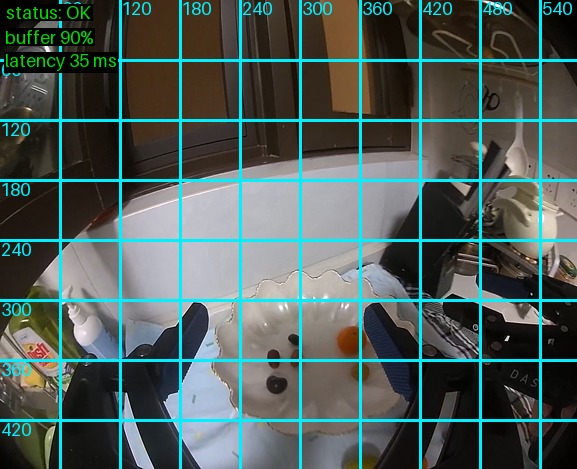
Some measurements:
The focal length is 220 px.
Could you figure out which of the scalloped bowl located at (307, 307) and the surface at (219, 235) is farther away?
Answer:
The scalloped bowl located at (307, 307)
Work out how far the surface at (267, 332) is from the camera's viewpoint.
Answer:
35.6 centimeters
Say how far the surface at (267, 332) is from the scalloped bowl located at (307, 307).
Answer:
8.6 centimeters
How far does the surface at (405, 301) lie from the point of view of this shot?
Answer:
38.5 centimeters
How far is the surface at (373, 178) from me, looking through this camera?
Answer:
41.1 centimeters
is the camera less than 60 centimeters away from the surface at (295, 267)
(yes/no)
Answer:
Yes
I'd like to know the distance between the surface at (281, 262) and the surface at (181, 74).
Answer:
42.2 centimeters
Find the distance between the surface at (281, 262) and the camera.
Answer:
40.2 centimeters
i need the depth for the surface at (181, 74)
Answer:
30.0 centimeters
